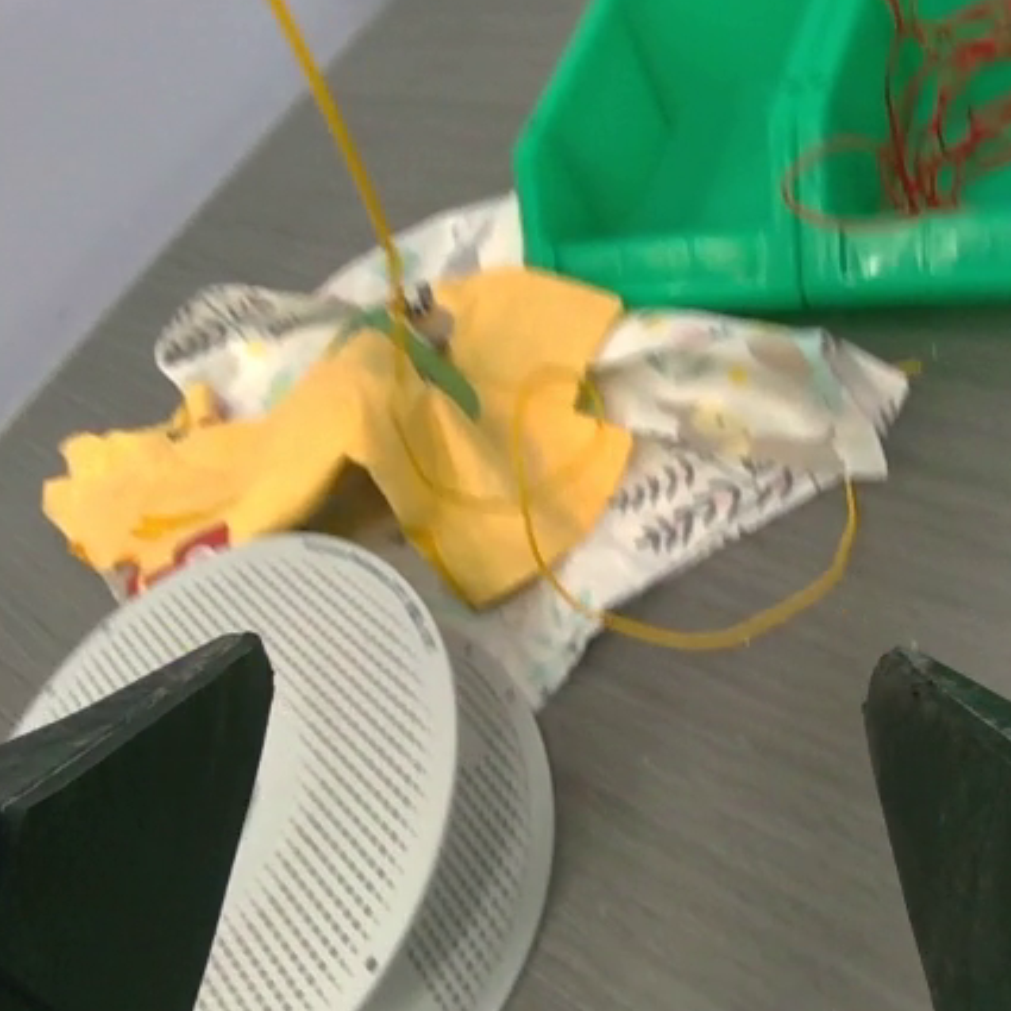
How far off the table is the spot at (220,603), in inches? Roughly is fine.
Approx. 3 in.
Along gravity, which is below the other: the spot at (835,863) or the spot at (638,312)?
The spot at (835,863).
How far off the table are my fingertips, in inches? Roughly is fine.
Approx. 7 in.
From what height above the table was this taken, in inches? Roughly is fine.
Approx. 12 in.
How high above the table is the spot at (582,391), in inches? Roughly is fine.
Approx. 1 in.
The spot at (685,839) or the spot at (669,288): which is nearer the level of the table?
The spot at (685,839).
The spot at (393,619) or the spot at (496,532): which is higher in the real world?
The spot at (393,619).
